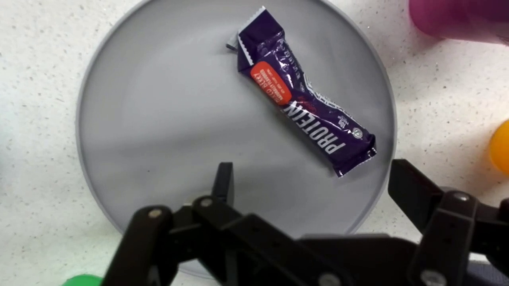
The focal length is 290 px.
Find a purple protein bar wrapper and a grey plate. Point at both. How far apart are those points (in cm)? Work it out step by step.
Purple protein bar wrapper: pixel (306, 103), depth ≈ 22.1 cm
Grey plate: pixel (159, 130), depth ≈ 25.1 cm
Difference in the image plane ≈ 12.4 cm
Depth difference = 25.1 - 22.1 = 3.0 cm
Straight-line distance = sqrt(difference in the image plane^2 + depth difference^2) = sqrt(12.4^2 + 3.0^2) = 12.8 cm
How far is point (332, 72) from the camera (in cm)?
23.7
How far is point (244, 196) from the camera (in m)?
0.270
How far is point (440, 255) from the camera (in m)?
0.076
